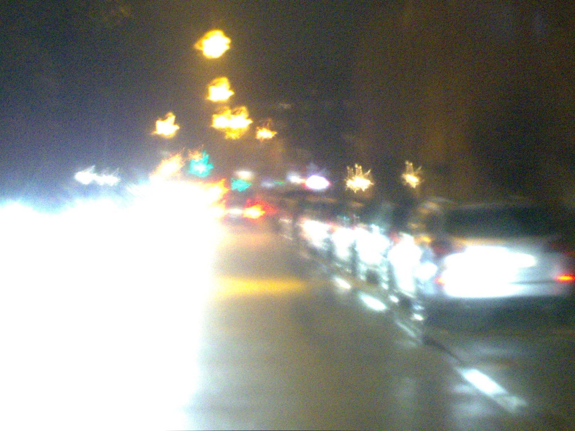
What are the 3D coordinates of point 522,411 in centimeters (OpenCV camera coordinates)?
(258, 214, 1357)

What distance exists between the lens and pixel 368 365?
1108 centimetres

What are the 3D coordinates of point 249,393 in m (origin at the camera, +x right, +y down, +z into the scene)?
(-0.29, 1.35, 9.44)

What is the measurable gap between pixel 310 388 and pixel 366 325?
4.69m

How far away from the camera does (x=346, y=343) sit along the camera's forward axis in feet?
41.9

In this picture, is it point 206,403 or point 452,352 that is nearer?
point 206,403

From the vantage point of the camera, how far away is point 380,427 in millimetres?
8156

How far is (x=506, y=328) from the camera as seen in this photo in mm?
13631

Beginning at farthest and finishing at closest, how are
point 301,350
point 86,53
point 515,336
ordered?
1. point 86,53
2. point 515,336
3. point 301,350

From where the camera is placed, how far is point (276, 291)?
65.6ft

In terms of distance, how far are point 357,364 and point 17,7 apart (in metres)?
22.2

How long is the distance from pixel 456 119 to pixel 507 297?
168 ft

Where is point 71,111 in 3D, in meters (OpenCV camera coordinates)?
(-13.37, -6.38, 75.93)

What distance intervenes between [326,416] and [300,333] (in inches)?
208

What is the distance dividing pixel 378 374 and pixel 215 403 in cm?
199

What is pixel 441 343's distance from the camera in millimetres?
13469

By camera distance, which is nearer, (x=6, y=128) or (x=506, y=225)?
(x=506, y=225)

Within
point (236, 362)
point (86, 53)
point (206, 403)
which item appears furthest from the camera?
point (86, 53)

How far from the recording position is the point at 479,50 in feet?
176

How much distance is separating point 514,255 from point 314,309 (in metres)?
3.73

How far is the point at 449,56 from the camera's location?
67.0 metres

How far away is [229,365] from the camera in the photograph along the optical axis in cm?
1087

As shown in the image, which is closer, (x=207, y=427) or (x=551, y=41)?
(x=207, y=427)
